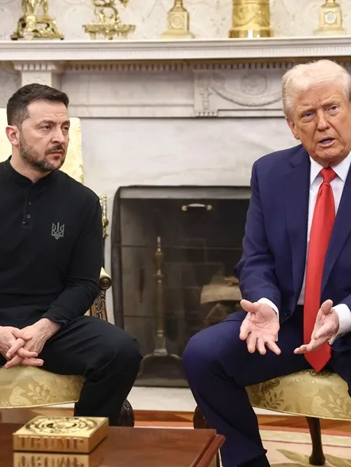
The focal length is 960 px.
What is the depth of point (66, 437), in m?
2.004
